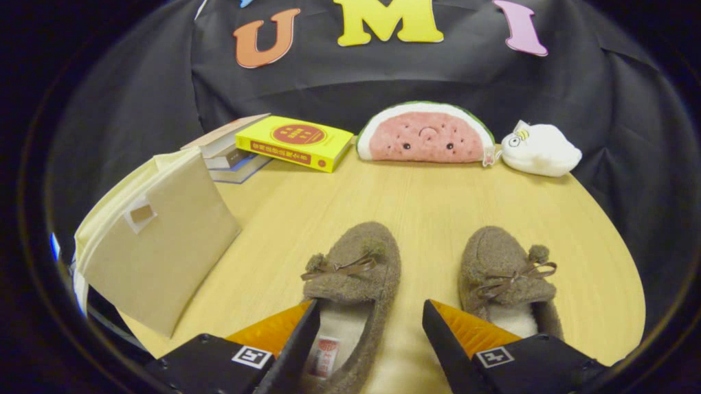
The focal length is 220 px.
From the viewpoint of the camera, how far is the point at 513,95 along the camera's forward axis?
51.4 centimetres

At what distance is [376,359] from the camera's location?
15.2 cm

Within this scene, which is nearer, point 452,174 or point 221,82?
point 452,174

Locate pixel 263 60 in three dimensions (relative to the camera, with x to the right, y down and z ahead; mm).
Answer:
(-377, -632, 669)

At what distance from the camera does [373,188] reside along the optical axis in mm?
412

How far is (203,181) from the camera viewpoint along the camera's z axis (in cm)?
25.5

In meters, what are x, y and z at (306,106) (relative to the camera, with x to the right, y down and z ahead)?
(-0.177, -0.390, 0.762)

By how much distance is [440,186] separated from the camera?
385 millimetres

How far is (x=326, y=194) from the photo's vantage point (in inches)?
16.40

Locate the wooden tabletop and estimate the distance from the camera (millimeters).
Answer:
(428,208), 338 millimeters

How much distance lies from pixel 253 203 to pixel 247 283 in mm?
216

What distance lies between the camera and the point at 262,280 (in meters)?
0.259

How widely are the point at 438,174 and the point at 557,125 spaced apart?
0.631 m

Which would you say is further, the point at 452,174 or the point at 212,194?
the point at 452,174

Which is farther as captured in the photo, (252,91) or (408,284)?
(252,91)

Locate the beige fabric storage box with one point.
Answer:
(154, 249)

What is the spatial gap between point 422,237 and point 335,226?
0.131 meters

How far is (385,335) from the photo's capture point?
0.574ft

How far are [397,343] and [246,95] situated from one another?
1.033m
